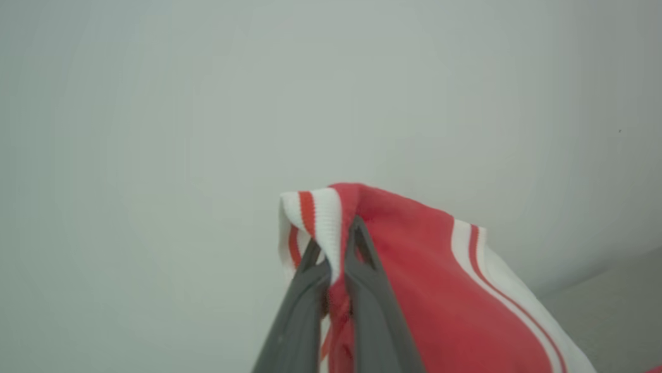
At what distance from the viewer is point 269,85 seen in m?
0.465

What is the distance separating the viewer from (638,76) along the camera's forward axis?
59.6 cm

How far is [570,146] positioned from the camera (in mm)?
597

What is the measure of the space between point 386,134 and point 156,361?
56.2 centimetres

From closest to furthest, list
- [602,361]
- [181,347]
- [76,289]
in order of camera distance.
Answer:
1. [602,361]
2. [76,289]
3. [181,347]

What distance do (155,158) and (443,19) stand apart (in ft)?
1.598

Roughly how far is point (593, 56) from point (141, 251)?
858 mm

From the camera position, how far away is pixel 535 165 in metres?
0.588

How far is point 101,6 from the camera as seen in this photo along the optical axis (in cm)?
36.4

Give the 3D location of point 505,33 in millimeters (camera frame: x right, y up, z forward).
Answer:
(291, 255, 522)

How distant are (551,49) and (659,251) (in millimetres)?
421

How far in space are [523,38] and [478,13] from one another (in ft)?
0.315

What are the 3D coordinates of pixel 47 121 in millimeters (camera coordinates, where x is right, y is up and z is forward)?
(-375, 86, 403)

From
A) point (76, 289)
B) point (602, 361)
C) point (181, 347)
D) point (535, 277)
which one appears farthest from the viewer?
point (535, 277)

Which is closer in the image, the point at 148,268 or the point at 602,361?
the point at 602,361

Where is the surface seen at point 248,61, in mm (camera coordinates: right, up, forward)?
(-117, 177, 454)

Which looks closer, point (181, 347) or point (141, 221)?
point (141, 221)

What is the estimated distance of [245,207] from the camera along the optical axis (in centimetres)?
48.9

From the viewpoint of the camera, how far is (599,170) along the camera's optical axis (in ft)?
2.050

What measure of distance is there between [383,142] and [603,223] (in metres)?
0.570

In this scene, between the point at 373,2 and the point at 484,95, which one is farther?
the point at 484,95

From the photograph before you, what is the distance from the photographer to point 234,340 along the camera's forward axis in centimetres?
53.1

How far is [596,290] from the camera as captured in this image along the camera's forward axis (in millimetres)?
472
